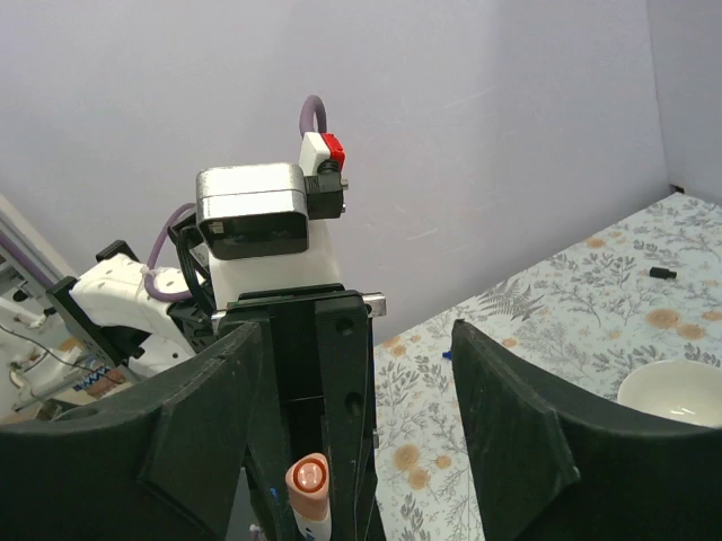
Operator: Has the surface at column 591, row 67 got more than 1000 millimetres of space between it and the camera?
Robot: No.
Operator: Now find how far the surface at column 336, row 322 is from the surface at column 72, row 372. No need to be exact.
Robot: 1280 millimetres.
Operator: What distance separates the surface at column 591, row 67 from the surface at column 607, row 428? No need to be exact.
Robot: 834 millimetres.
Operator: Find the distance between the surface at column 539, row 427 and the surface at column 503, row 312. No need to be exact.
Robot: 716 millimetres.
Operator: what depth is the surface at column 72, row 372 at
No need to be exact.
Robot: 1184 millimetres.
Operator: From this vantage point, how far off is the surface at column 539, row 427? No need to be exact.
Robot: 76 millimetres.
